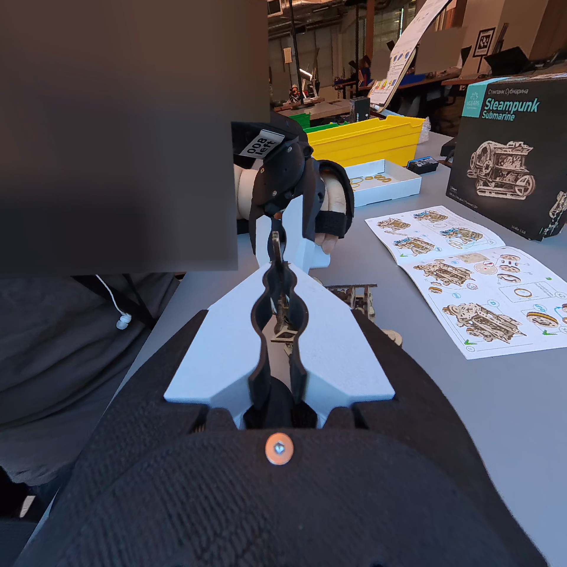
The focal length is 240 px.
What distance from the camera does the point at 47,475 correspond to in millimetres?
329

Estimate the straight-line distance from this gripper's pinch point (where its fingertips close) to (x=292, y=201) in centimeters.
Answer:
8.9

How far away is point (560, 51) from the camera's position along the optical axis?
5.692 feet

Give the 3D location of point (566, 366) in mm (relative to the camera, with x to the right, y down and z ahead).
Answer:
(230, 68, 193)

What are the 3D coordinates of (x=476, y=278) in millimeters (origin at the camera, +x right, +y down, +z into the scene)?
(227, -6, 280)

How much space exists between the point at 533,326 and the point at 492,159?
0.26 meters

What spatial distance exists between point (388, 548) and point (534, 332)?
0.28 m

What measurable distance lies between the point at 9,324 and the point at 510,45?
23.592 ft

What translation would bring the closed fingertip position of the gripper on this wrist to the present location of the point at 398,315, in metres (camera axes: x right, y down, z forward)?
(0.130, 0.049, 0.112)

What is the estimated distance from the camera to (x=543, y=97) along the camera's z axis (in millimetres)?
268

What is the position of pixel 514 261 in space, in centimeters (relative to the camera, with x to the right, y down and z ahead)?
(27.8, -2.6, 28.6)

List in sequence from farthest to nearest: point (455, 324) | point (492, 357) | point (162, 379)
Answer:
point (455, 324), point (492, 357), point (162, 379)

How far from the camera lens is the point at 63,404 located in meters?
0.28

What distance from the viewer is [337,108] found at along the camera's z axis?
66.70 inches

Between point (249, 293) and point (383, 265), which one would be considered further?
point (383, 265)

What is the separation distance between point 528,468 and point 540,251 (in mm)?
273

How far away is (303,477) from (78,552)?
38 millimetres

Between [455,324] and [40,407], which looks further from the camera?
[40,407]

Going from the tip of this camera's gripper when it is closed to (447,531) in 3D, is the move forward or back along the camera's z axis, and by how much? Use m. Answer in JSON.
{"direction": "back", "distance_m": 0.113}

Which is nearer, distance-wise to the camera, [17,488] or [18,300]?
[18,300]

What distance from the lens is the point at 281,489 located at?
0.04 metres

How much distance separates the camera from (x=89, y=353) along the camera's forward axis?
280 mm

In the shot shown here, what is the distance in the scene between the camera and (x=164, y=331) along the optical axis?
0.32 metres

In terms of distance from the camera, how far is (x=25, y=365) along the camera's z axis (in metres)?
0.23

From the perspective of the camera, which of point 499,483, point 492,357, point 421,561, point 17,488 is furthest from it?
point 17,488

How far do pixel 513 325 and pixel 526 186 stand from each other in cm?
20.5

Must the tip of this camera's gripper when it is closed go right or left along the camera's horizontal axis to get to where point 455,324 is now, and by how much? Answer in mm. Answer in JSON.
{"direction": "right", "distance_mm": 177}
